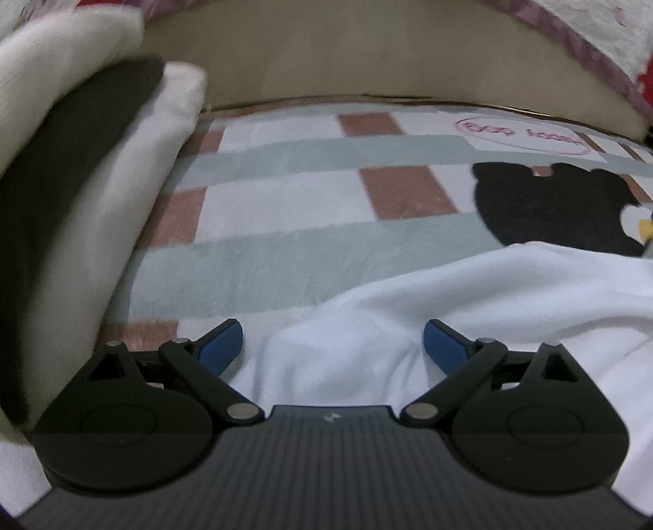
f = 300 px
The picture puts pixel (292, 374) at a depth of 5.3 inches.
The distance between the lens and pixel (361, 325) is 5.9 inches.
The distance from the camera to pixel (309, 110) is 14.0 inches.
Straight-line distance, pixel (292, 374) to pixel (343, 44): 15.8 inches.
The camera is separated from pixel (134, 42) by 7.7 inches.
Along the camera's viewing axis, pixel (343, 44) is 13.4 inches out.
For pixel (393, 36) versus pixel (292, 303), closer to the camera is pixel (292, 303).
